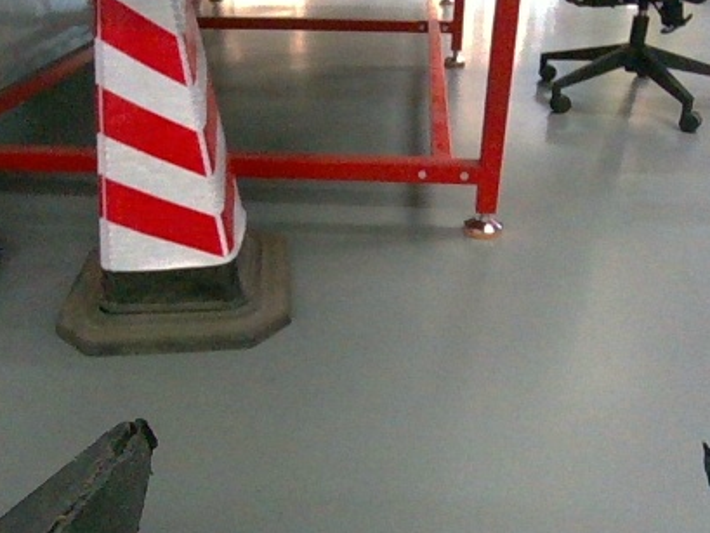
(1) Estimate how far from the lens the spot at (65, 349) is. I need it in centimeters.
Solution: I'd estimate 107.8 centimetres.
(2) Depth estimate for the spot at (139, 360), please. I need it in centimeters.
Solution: Looks like 105.4 centimetres.
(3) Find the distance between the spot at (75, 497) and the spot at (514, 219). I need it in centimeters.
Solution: It's about 144.0 centimetres.
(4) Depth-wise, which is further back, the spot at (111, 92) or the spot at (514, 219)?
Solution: It would be the spot at (514, 219).
